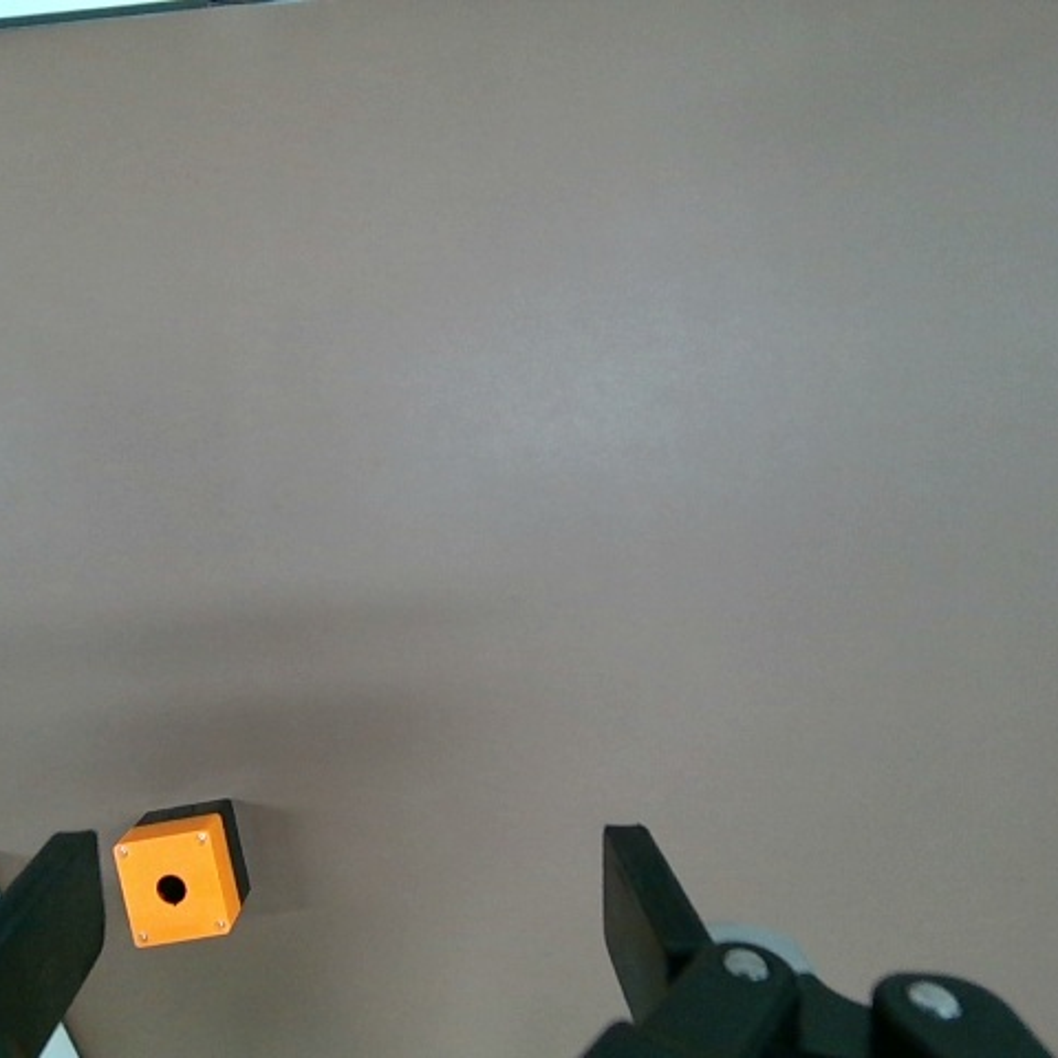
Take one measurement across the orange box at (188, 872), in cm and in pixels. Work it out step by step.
True size ≈ 8.7 cm
Endpoints: (122, 886), (243, 862)
Size in pixels = √((243 − 122)² + (886 − 862)²) = 123 px
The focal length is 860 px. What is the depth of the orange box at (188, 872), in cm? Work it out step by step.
Distance = focal length × true size / size in pixels = 860 × 8.7 / 123 = 60.8 cm
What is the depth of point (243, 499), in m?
0.645
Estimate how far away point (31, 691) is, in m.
0.666
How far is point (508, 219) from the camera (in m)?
0.618
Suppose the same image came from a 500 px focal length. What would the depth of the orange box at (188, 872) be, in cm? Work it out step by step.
Distance = focal length × true size / size in pixels = 500 × 8.7 / 123 = 35.4 cm
